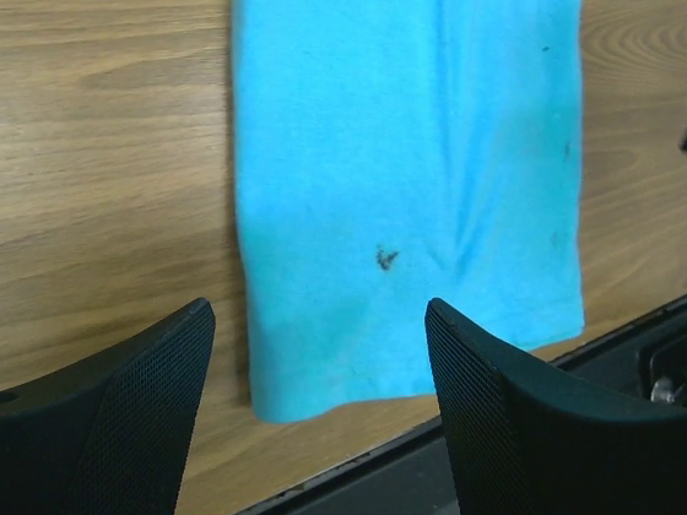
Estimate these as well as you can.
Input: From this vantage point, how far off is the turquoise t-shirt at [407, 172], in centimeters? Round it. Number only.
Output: 23
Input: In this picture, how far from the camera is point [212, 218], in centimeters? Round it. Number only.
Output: 19
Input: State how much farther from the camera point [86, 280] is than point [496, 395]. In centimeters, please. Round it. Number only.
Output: 8
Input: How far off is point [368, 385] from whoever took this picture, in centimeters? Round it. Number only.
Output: 22
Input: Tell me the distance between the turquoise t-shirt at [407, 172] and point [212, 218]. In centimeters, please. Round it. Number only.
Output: 10
